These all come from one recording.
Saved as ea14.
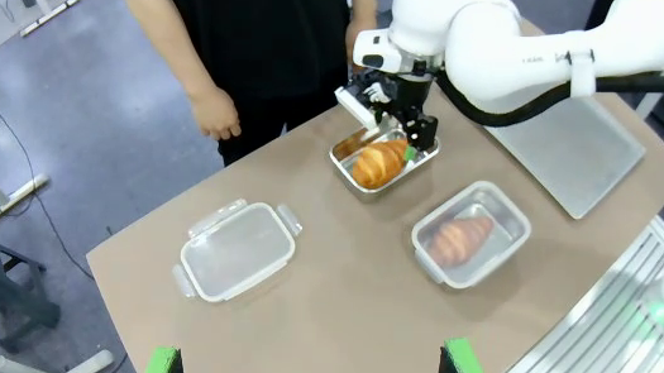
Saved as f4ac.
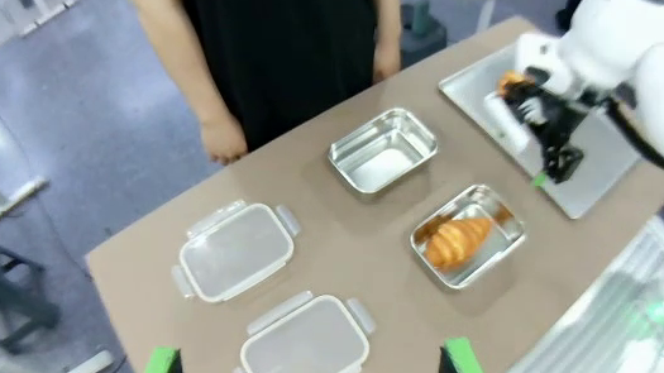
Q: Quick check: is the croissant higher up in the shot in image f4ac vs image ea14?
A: no
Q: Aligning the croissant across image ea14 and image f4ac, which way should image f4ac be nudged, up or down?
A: up
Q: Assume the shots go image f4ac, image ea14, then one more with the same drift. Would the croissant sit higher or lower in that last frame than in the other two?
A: higher
